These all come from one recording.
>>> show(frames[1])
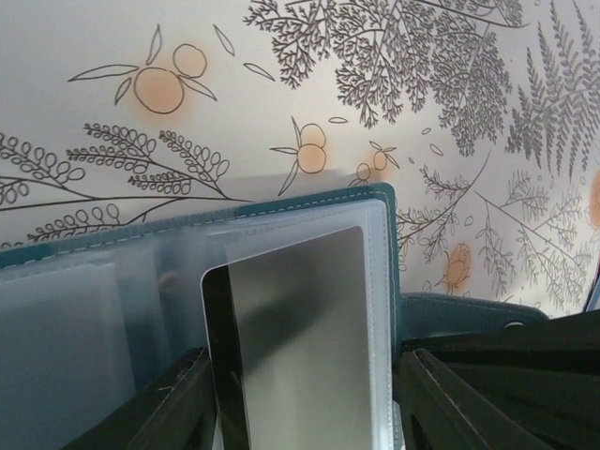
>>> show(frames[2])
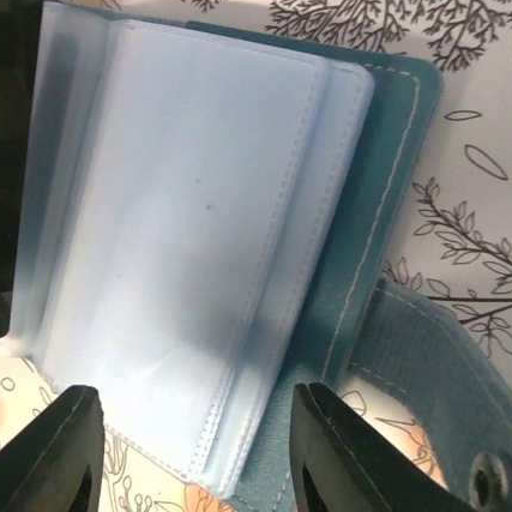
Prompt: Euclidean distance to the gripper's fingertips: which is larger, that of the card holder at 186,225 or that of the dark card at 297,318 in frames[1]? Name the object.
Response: the card holder

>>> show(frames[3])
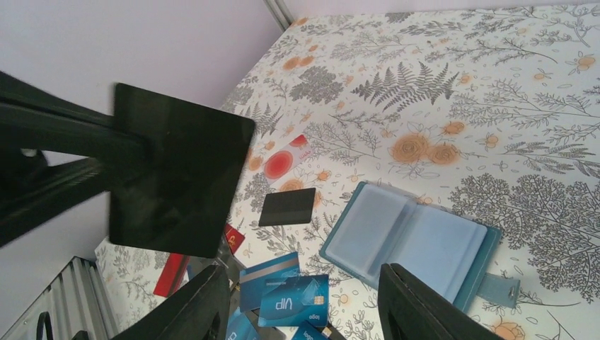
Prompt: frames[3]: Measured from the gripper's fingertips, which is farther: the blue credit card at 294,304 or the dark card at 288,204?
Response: the dark card

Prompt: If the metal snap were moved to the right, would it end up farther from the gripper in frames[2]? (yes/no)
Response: yes

